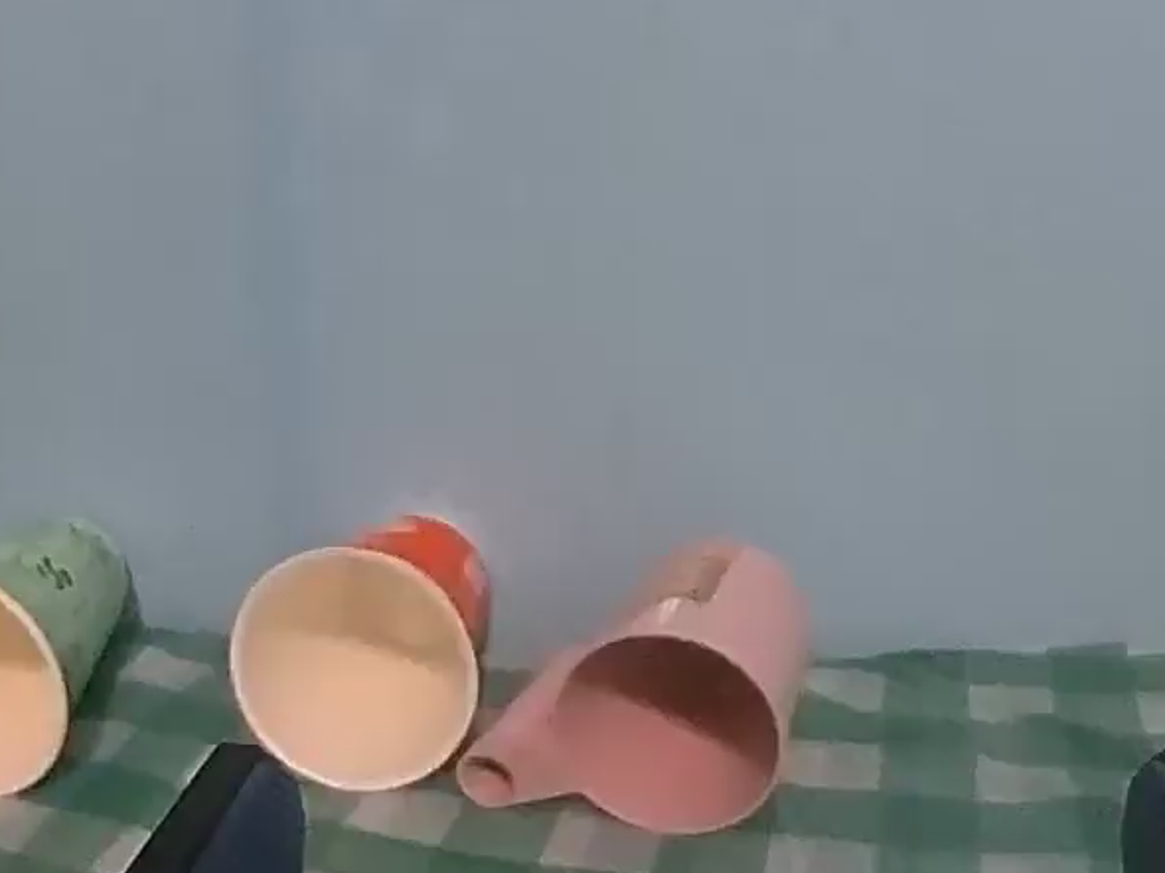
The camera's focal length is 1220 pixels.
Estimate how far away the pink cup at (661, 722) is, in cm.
39.6
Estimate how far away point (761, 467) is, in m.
0.472
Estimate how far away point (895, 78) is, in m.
0.423
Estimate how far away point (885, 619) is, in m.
0.489
